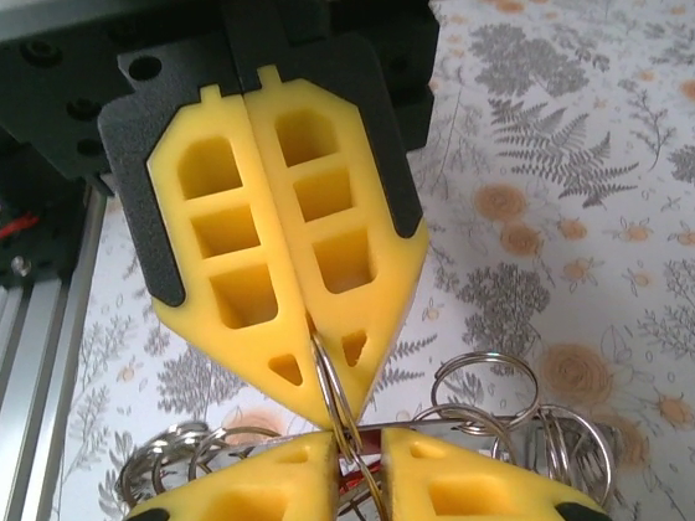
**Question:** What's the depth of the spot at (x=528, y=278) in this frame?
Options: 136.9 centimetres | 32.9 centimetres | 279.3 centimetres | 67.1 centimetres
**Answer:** 32.9 centimetres

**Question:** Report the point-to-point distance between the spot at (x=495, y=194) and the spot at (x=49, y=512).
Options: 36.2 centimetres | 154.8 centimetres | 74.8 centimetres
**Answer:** 36.2 centimetres

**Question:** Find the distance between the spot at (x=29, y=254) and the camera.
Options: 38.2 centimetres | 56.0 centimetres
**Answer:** 38.2 centimetres

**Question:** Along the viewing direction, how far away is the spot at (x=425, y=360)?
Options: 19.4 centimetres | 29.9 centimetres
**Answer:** 29.9 centimetres

